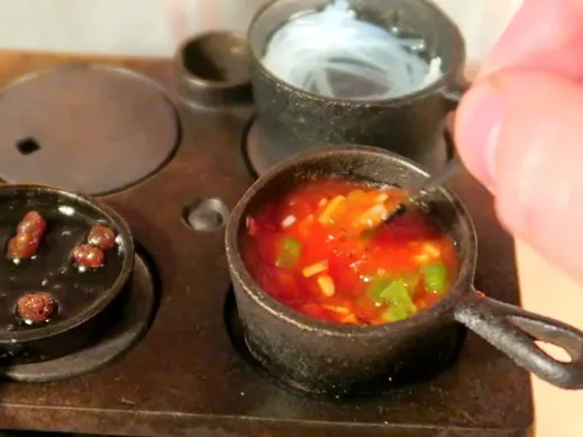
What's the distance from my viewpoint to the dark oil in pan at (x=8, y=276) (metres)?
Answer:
0.232m
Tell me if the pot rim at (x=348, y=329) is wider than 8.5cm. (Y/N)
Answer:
N
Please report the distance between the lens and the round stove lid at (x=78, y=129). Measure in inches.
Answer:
10.3in
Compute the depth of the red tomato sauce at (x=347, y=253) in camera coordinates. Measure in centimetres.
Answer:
22.4cm
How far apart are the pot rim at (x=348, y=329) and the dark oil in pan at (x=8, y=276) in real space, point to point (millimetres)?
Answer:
56mm
